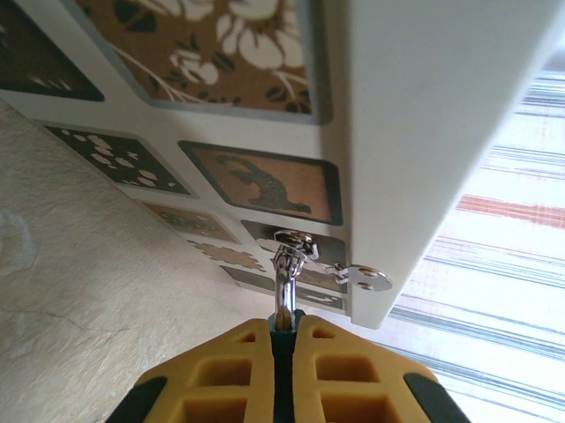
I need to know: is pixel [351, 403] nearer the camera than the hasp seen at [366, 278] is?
Yes
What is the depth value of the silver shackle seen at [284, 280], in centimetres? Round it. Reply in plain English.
From where the picture was taken, the silver shackle seen at [284, 280] is about 10 centimetres away.
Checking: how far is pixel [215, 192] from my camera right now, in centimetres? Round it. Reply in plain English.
The range from the camera to pixel [215, 192] is 8 centimetres.
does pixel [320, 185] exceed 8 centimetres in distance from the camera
No
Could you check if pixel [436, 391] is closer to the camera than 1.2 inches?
No
